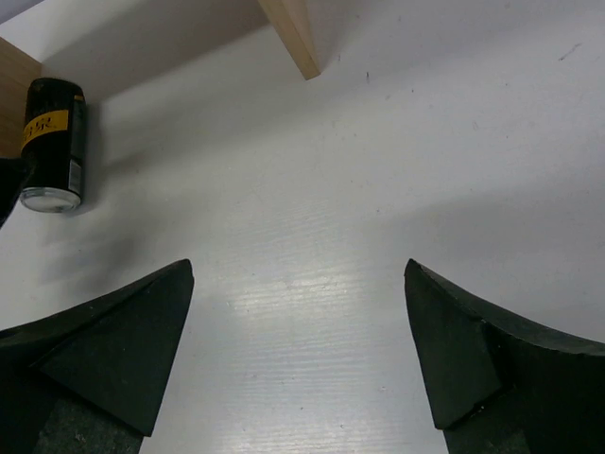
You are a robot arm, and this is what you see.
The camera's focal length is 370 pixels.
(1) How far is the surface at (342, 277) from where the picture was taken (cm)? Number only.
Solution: 28.8
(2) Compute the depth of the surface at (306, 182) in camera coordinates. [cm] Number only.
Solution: 32.0
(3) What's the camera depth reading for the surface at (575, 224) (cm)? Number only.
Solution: 24.2
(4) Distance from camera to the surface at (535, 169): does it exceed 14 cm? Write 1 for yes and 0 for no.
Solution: 1
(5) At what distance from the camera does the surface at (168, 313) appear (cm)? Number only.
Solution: 12.6
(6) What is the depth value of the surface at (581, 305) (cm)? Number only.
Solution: 22.9
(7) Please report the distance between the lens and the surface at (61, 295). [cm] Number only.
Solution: 38.9
